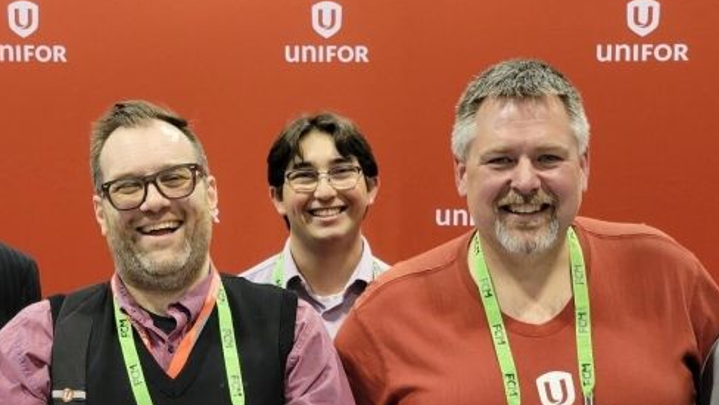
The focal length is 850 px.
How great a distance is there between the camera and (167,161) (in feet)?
5.70

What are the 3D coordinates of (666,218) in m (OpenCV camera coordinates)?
(1.14, 0.07, 3.33)

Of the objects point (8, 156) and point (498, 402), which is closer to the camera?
point (498, 402)

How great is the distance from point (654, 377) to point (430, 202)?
1.51 meters

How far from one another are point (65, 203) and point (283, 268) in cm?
107

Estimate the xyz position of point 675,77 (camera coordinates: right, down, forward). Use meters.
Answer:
(1.15, -0.45, 3.32)

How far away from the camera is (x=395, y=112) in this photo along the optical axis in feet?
10.8

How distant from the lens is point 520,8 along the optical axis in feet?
10.9

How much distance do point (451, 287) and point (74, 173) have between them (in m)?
1.86

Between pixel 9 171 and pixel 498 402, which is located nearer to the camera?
pixel 498 402

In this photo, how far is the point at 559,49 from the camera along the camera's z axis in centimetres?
332

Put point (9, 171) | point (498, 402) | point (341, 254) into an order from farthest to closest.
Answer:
point (9, 171)
point (341, 254)
point (498, 402)

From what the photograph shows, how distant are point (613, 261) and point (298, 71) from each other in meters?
1.65

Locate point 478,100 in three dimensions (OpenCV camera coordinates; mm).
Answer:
(268, -230, 2020)

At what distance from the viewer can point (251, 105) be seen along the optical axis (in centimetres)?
330

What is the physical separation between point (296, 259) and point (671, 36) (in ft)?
5.49

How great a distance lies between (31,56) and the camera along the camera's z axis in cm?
323

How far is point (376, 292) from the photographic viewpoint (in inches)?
79.2

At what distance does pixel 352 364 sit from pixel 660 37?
2.01 metres

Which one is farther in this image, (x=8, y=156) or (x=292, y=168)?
(x=8, y=156)

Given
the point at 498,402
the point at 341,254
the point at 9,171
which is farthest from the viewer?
the point at 9,171

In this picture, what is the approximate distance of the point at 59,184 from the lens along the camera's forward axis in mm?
3225

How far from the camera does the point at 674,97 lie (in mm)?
3322
